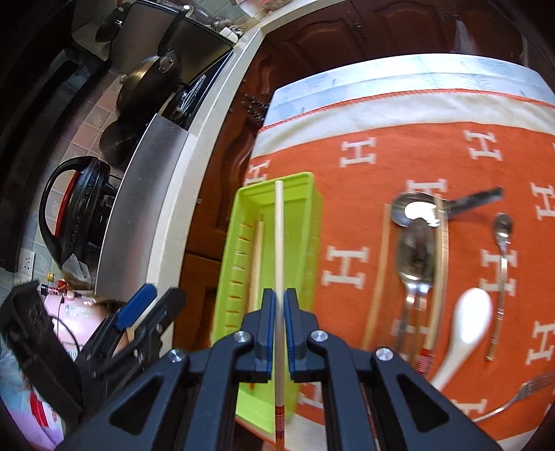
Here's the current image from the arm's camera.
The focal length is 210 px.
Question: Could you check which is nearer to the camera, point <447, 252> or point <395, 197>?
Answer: Point <447, 252>, by the look of it.

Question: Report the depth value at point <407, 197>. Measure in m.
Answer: Somewhere near 0.185 m.

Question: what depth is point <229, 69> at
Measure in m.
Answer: It's 0.401 m away.

